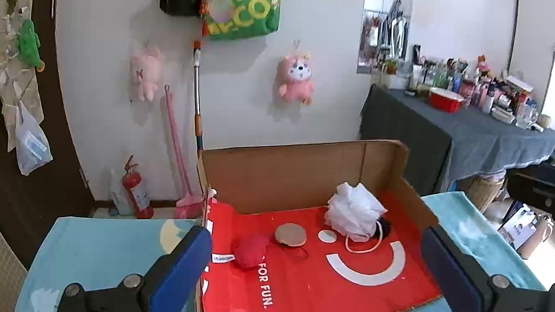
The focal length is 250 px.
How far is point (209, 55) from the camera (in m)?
1.081
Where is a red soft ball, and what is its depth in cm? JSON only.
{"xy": [249, 253], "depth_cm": 34.6}
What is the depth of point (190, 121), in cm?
121.3
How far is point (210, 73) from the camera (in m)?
1.127
